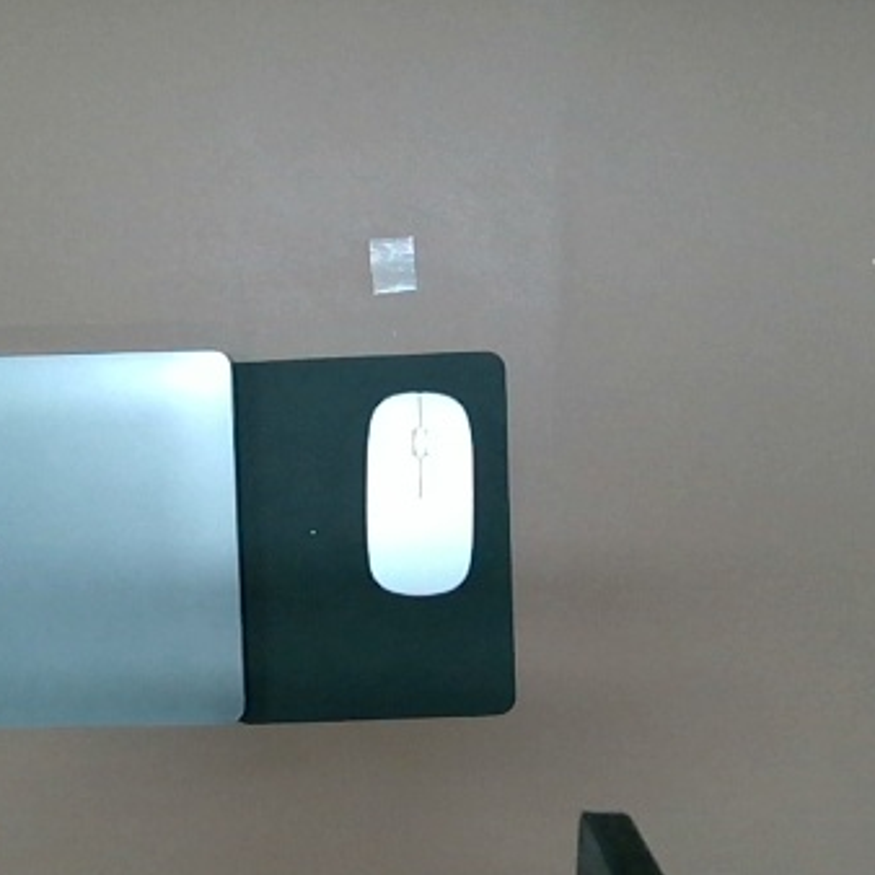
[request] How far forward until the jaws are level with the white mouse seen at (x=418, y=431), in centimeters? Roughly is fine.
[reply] 40
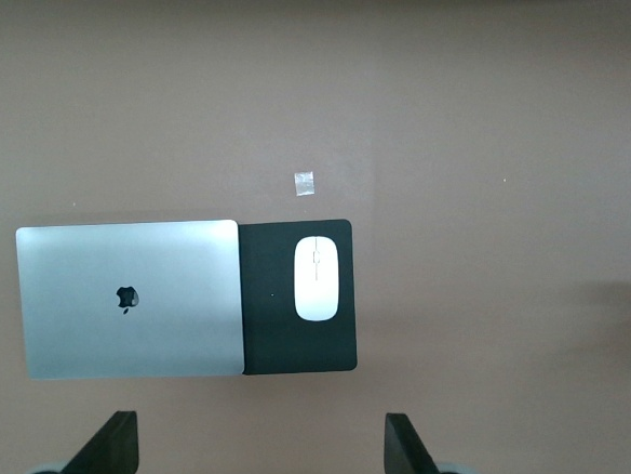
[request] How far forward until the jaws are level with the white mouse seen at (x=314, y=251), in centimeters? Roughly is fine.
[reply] 40
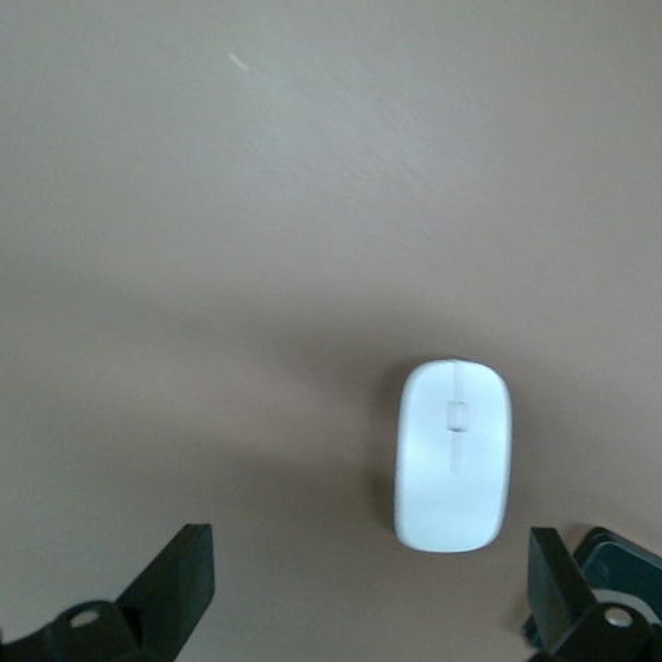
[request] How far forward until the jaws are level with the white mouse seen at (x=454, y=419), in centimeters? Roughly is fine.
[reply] 12
